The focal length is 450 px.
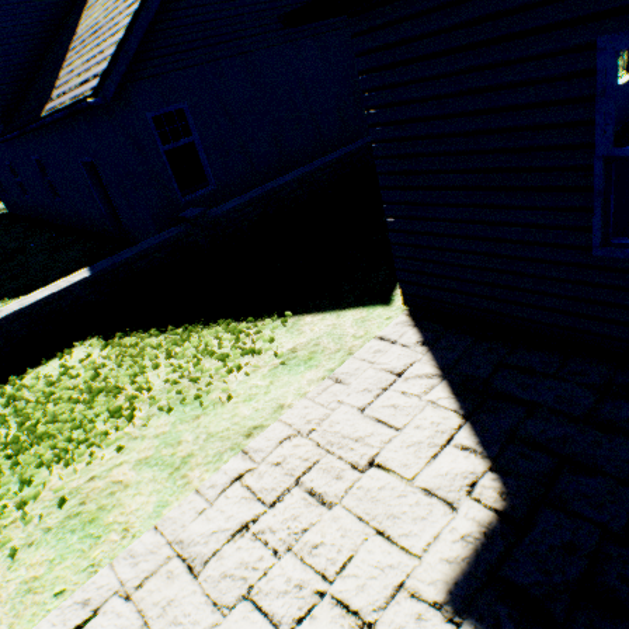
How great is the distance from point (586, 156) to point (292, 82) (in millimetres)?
10240

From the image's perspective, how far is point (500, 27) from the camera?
3.26m

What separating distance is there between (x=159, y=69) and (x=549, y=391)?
32.0ft

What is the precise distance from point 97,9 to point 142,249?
27.6ft

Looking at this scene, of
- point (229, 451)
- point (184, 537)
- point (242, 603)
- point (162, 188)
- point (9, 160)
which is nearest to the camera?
point (242, 603)

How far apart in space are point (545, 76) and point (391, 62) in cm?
138

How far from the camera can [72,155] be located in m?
11.8

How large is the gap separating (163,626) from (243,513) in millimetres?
865

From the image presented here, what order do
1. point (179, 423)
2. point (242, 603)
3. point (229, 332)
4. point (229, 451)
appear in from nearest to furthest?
point (242, 603) < point (229, 451) < point (179, 423) < point (229, 332)

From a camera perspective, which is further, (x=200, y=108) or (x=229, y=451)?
(x=200, y=108)

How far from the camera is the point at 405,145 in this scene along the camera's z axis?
4369 millimetres

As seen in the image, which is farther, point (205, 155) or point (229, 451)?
point (205, 155)

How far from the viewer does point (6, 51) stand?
15177 millimetres

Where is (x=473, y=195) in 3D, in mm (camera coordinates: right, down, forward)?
(1473, -1111, 4143)

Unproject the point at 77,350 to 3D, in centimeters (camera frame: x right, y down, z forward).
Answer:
(-366, 53, 689)

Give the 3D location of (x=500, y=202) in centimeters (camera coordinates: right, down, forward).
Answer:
(166, -101, 400)

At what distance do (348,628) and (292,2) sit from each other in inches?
518

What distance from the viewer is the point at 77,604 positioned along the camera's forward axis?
330cm

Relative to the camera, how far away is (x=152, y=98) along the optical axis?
946cm

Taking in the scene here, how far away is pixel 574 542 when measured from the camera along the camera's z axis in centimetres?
283

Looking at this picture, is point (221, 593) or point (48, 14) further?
point (48, 14)

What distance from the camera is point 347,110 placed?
13351 millimetres

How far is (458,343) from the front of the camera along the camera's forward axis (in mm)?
4722
